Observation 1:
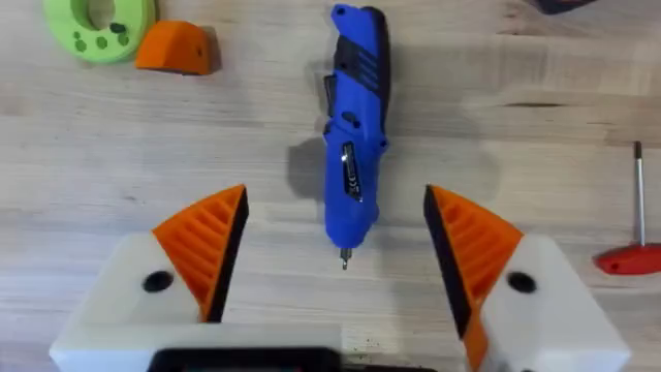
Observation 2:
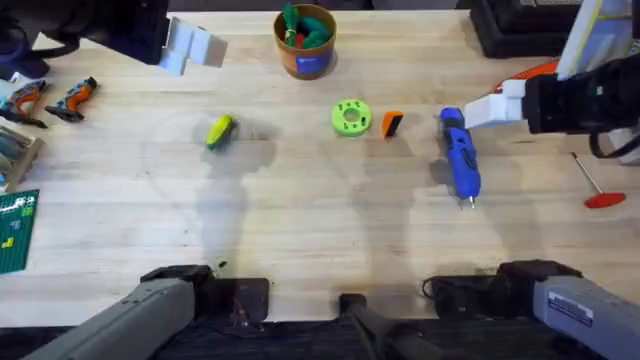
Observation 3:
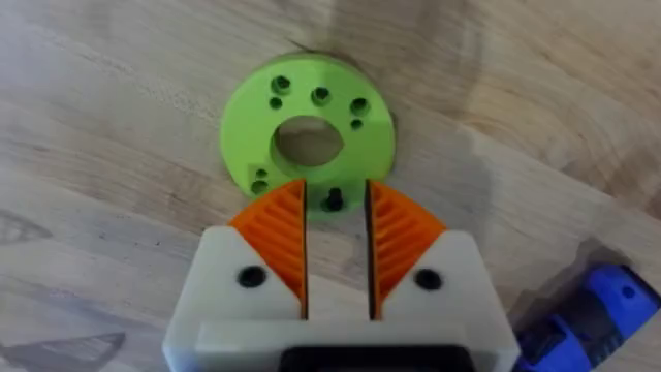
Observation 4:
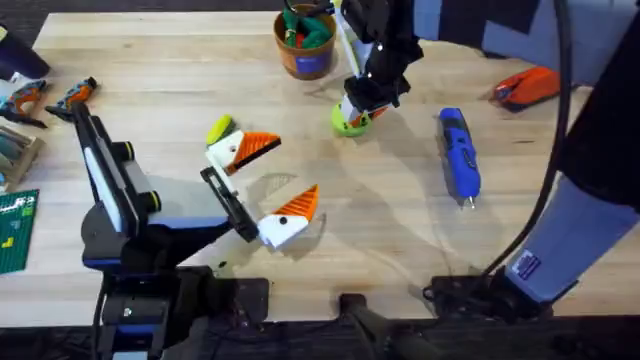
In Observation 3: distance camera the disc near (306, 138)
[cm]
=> 20.6 cm.
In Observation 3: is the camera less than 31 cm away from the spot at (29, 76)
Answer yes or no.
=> Yes.
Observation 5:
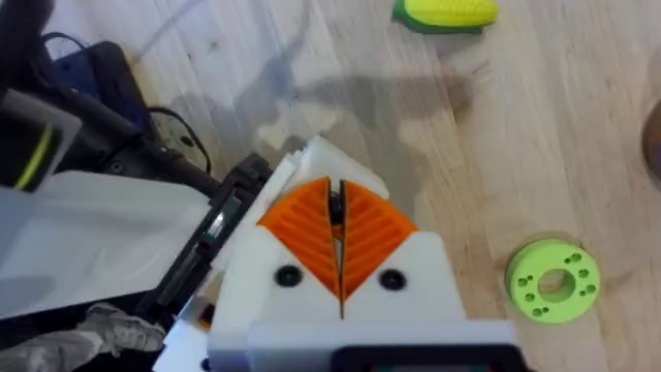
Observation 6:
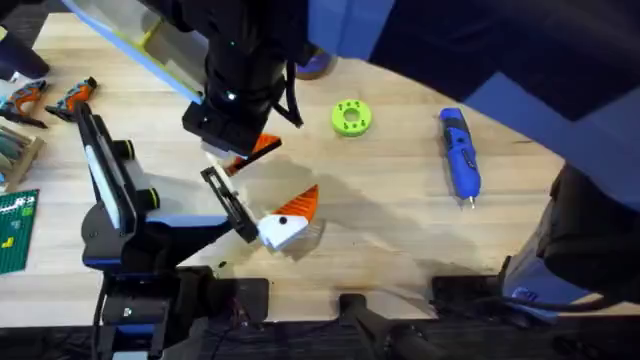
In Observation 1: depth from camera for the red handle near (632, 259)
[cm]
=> 35.0 cm.
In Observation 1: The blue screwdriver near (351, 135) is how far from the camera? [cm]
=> 30.7 cm.
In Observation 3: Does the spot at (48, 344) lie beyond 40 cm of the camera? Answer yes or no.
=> No.
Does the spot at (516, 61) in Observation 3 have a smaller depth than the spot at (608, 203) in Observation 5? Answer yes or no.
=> Yes.
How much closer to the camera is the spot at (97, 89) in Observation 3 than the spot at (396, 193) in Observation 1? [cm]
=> 16.4 cm.
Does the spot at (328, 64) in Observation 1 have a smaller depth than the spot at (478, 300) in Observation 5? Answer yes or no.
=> Yes.
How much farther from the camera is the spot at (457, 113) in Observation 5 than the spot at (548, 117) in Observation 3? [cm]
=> 16.7 cm.
